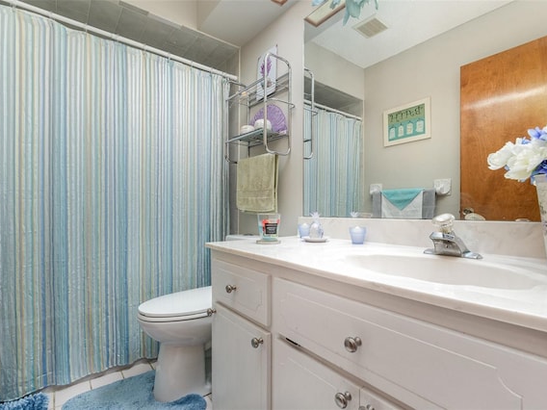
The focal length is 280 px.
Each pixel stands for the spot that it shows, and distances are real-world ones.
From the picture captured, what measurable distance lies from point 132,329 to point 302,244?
1.17 meters

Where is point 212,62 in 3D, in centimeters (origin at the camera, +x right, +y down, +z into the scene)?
(-49, -115, 225)

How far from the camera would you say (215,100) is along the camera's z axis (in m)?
1.95

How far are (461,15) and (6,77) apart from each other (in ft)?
6.22

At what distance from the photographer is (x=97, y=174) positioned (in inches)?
59.9

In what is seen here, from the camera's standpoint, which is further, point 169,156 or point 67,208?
point 169,156

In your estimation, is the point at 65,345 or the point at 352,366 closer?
the point at 352,366

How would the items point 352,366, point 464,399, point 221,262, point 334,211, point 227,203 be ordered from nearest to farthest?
point 464,399
point 352,366
point 221,262
point 334,211
point 227,203

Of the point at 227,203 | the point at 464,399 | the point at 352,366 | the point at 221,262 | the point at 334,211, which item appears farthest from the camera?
the point at 227,203

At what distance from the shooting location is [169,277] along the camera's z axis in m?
1.75

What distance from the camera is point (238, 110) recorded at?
208 cm

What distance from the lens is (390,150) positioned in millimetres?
1121

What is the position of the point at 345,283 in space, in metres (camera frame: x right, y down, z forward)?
(0.16, 0.18, 0.62)

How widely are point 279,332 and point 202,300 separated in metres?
0.73

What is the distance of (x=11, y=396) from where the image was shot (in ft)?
4.21

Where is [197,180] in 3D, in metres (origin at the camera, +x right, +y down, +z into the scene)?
(-0.50, -0.16, 1.87)

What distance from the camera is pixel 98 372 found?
1.50m

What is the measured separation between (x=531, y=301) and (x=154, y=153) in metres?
1.77

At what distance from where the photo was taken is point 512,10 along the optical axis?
2.70 feet

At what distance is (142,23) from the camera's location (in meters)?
1.77

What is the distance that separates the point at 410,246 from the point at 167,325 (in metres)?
1.06

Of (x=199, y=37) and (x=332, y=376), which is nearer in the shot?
(x=332, y=376)

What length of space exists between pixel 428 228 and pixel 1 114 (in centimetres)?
188
